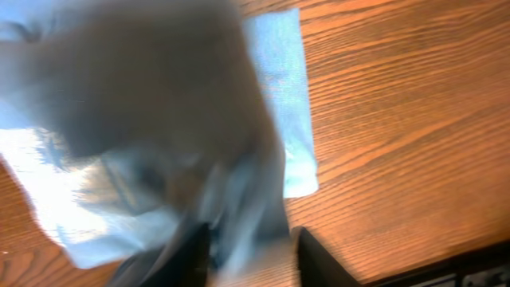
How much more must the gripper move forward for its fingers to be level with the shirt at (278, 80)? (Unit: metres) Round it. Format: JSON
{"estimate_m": 0.14}
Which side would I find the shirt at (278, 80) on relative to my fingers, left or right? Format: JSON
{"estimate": "right"}
